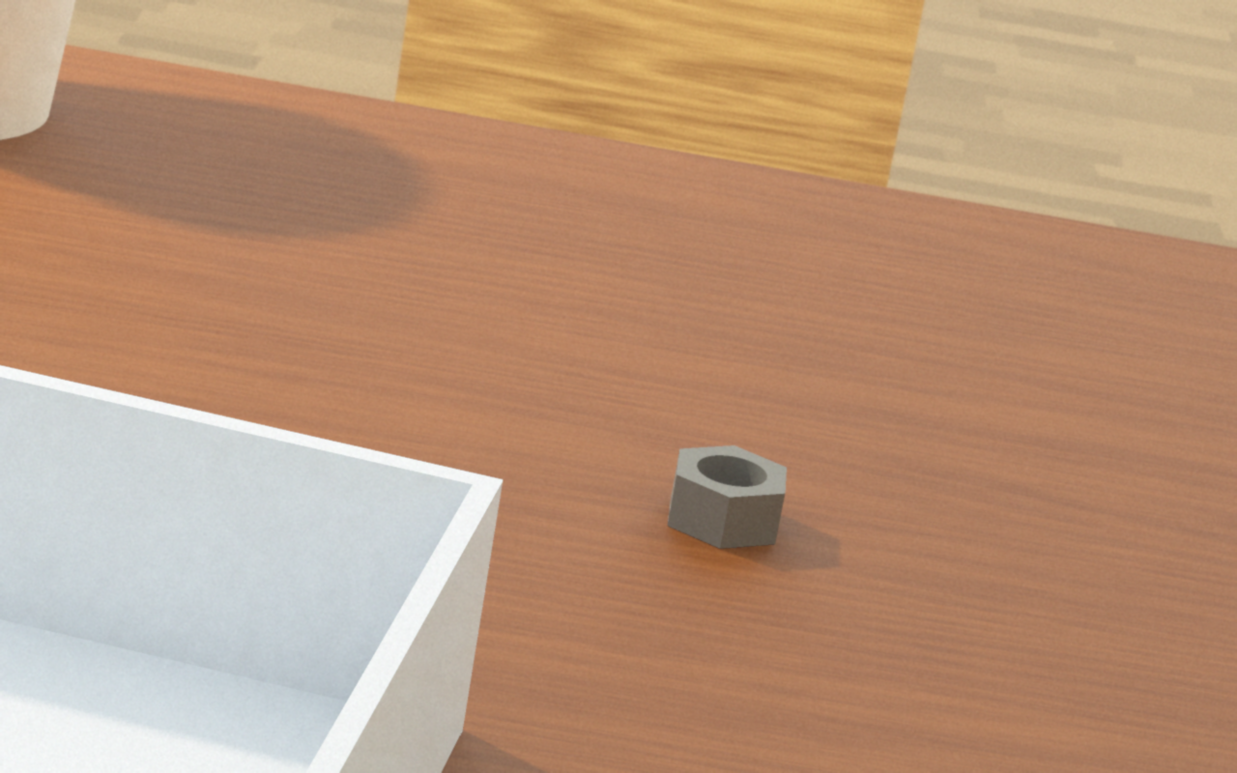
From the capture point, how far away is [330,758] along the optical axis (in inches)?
22.05

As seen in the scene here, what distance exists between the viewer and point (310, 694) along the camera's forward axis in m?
0.689

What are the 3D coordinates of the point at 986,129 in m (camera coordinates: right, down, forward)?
(0.398, -0.278, 3.677)

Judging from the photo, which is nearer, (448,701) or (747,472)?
(448,701)

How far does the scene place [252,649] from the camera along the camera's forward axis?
68.8cm

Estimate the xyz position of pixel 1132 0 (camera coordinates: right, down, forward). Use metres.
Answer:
(0.642, -0.483, 4.249)

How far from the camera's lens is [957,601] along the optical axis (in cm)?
78.3

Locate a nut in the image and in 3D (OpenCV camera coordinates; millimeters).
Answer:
[727,497], at (25, 26, 783)

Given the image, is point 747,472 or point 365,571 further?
point 747,472

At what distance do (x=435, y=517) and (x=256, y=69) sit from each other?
112.23 inches

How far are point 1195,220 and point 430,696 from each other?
9.681 feet

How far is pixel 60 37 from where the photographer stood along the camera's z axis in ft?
3.148

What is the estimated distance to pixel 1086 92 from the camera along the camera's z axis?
3862 millimetres

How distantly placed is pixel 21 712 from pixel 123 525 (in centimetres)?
4.4

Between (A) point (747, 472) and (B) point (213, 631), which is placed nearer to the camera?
(B) point (213, 631)

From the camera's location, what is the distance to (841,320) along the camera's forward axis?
932 millimetres

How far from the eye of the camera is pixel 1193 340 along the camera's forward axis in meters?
0.961

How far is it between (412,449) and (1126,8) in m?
3.502
